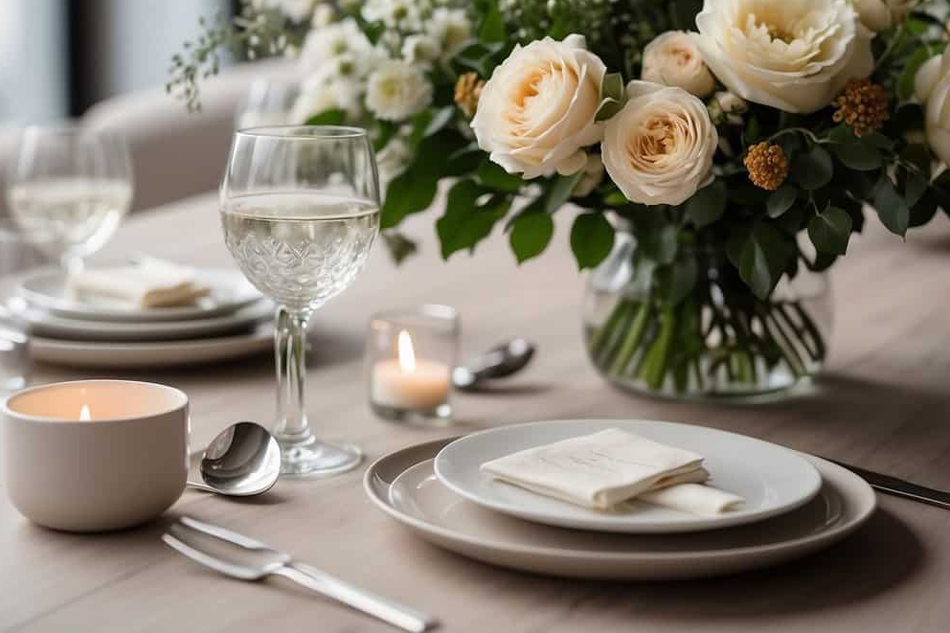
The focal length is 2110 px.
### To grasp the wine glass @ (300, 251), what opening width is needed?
About 0.079 metres.

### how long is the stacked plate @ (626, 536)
About 0.258 metres.

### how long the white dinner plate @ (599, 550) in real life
About 0.246 metres.

